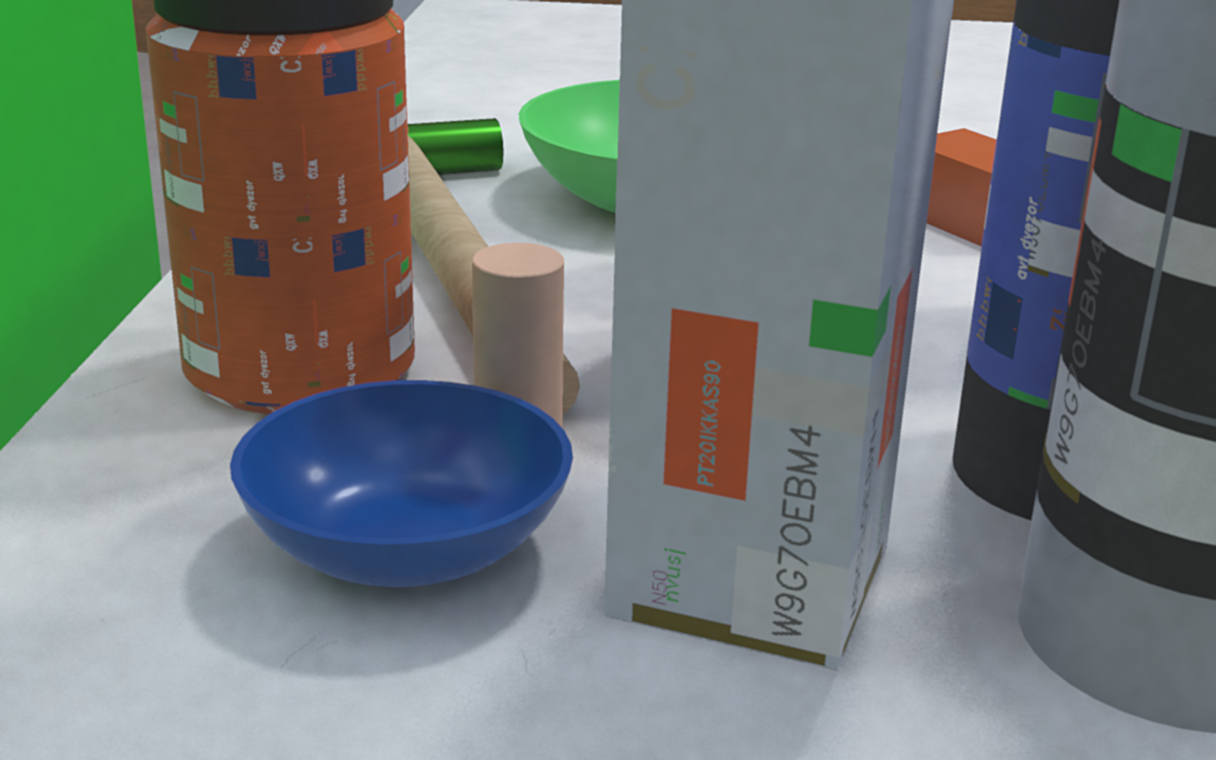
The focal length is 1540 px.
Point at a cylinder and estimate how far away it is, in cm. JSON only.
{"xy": [520, 323], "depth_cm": 48.8}
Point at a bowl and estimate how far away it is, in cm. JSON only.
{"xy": [402, 479], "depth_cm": 49.4}
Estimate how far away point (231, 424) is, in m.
0.537
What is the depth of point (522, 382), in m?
0.497
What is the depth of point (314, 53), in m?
0.487
